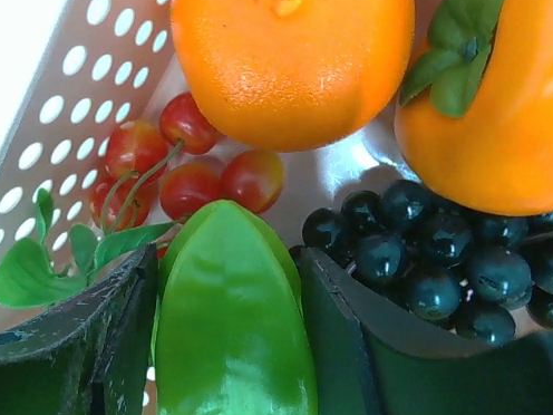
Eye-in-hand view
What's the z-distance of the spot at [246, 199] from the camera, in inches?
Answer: 6.7 in or so.
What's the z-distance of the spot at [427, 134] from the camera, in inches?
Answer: 5.4 in or so.
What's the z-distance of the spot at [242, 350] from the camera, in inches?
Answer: 4.1 in or so.
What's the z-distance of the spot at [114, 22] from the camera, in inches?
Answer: 5.3 in or so.
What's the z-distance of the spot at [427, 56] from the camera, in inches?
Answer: 5.3 in or so.
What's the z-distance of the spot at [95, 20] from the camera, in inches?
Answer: 5.0 in or so.
